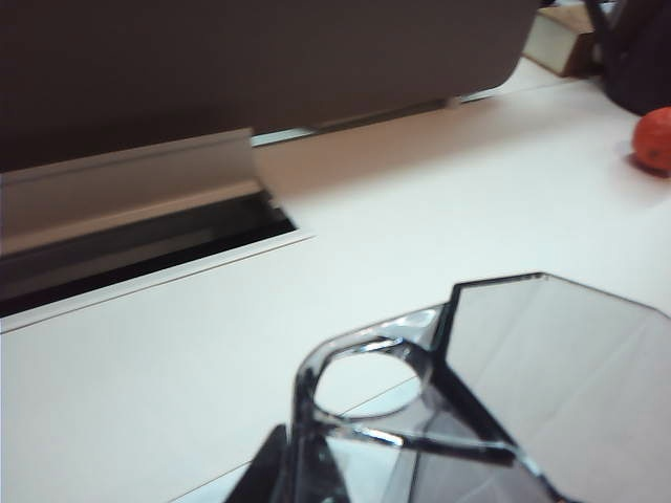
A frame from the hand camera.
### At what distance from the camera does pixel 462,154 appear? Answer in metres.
Its depth is about 0.584 m.

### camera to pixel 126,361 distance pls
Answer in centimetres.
About 33.3 cm from the camera.

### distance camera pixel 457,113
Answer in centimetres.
Looks like 65.9 cm.

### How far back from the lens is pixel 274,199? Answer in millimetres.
Around 479 mm.

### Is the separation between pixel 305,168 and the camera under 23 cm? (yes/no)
no

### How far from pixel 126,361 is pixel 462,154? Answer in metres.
~0.436 m

